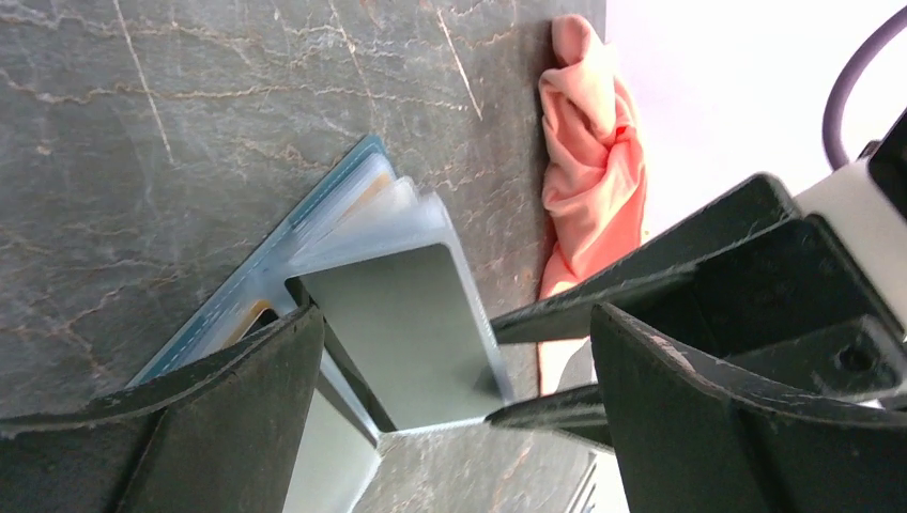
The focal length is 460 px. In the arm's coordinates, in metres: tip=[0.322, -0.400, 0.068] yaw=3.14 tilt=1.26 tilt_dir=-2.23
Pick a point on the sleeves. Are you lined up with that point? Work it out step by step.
Sleeves: pixel (365, 203)
Spot straight below the gripper: (440, 314)
Gap right in the picture ≈ 0.002 m
Gap up in the picture ≈ 0.038 m
Picture right, in the arm's axes = (cos(yaw), sin(yaw)) = (cos(3.14), sin(3.14)) = (-1.000, 0.002)
Picture up, in the arm's axes = (-sin(yaw), cos(yaw)) = (-0.002, -1.000)
Move = gap right · picture right + gap up · picture up = 0.002 · (-1.000, 0.002) + 0.038 · (-0.002, -1.000) = (-0.002, -0.038) m
Goal = tip + move = (0.322, -0.400) + (-0.002, -0.038) = (0.320, -0.438) m
Length of the move = √((-0.002)² + (-0.038)²) = 0.038 m
Lined up (within 0.02 m)? 0.038 ≥ 0.02, so no
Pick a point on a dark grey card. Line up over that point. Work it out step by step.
Dark grey card: pixel (401, 353)
Spot straight below the gripper: (440, 314)
Gap right in the picture ≈ 0.001 m
Gap up in the picture ≈ -0.015 m
Picture right, in the arm's axes = (cos(yaw), sin(yaw)) = (cos(3.14), sin(3.14)) = (-1.000, 0.002)
Picture up, in the arm's axes = (-sin(yaw), cos(yaw)) = (-0.002, -1.000)
Move = gap right · picture right + gap up · picture up = 0.001 · (-1.000, 0.002) + (-0.015) · (-0.002, -1.000) = (-0.001, 0.015) m
Goal = tip + move = (0.322, -0.400) + (-0.001, 0.015) = (0.321, -0.385) m
Length of the move = √((-0.001)² + 0.015²) = 0.015 m
Already lined up (within 0.02 m)? 0.015 < 0.02, so yes
